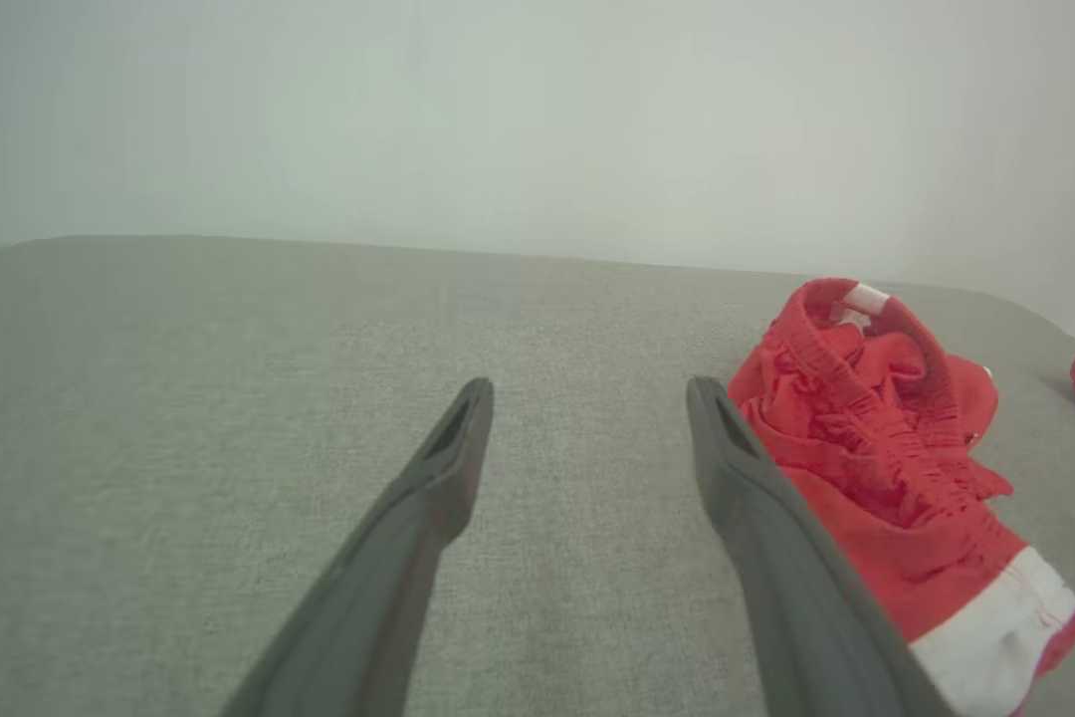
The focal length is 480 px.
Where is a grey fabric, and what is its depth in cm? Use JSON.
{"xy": [206, 381], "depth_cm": 24.1}
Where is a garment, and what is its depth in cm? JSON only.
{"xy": [865, 406], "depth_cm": 21.7}
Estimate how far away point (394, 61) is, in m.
0.46
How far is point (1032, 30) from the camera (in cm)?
54.6
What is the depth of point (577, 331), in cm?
33.3
